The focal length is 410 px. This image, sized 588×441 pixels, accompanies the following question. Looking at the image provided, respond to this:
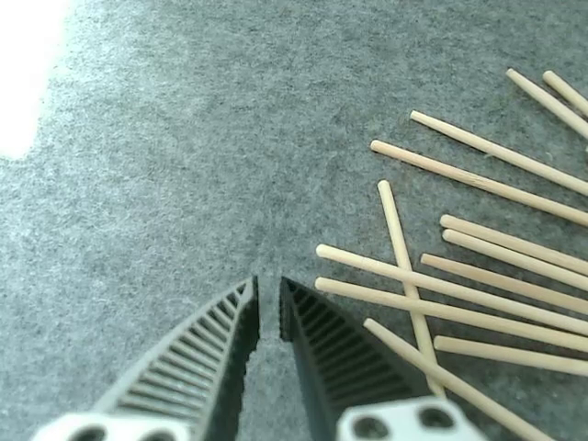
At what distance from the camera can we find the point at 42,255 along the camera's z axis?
0.193 metres

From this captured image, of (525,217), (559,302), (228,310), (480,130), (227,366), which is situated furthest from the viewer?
(480,130)

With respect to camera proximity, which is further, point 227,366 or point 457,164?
point 457,164

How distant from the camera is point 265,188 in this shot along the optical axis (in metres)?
0.206

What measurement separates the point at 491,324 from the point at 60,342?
0.181m

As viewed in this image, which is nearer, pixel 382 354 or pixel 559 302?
pixel 382 354

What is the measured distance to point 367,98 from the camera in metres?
0.229

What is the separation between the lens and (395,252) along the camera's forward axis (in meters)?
0.189

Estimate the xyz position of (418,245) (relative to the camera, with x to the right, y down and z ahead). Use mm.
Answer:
(59, 11, 193)

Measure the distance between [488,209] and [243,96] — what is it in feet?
0.460

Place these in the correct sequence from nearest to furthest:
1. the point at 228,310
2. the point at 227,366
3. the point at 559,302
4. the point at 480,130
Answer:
the point at 227,366 → the point at 228,310 → the point at 559,302 → the point at 480,130

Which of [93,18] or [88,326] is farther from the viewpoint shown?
[93,18]

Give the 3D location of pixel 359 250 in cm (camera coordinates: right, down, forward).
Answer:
(3.1, 1.3, 19.2)

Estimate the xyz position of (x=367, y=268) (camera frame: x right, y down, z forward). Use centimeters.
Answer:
(3.3, 2.1, 18.5)

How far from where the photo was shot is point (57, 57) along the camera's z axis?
0.245 m

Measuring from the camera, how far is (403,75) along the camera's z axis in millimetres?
236

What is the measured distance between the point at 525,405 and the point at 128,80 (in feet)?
0.825

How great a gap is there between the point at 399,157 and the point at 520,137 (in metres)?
0.066

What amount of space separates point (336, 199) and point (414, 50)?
4.35 inches

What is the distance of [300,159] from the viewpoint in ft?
0.699

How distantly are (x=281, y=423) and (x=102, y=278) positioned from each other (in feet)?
0.329

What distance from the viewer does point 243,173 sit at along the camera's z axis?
0.690ft

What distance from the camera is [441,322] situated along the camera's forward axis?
17.8 centimetres
